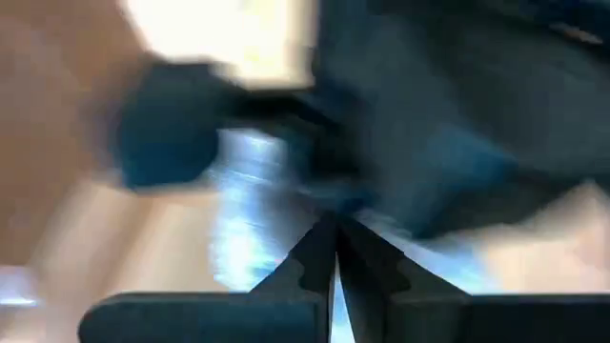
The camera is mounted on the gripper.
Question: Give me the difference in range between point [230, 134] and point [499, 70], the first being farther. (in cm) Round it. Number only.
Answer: 3

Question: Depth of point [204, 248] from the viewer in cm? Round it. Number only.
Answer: 26

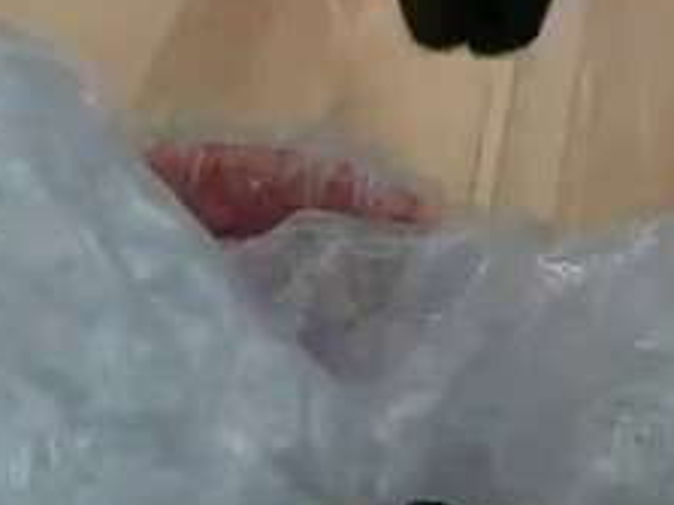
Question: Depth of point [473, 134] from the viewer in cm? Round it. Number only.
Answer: 30

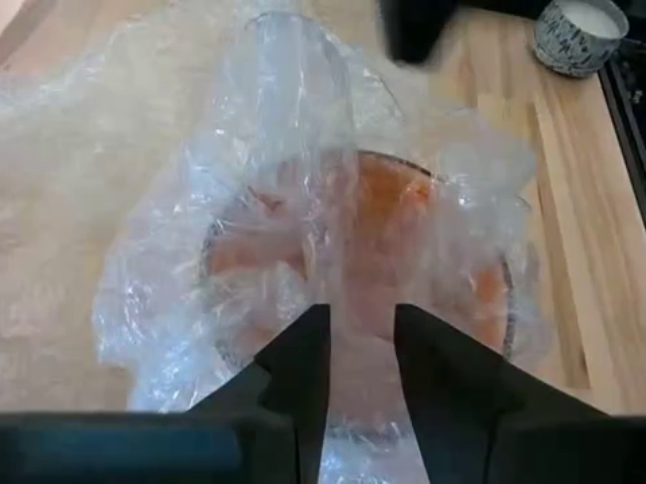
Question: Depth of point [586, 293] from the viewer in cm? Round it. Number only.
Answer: 26

